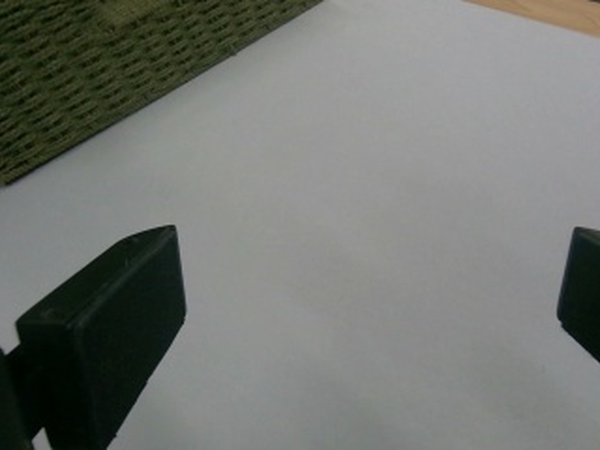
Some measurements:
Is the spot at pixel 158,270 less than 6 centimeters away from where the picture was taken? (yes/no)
No
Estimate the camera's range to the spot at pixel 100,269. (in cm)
7.6 centimeters
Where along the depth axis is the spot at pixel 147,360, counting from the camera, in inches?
3.1 inches
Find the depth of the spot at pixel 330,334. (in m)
0.228 meters
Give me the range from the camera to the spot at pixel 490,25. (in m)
0.371 meters
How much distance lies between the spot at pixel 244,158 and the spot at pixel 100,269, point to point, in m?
0.258 meters
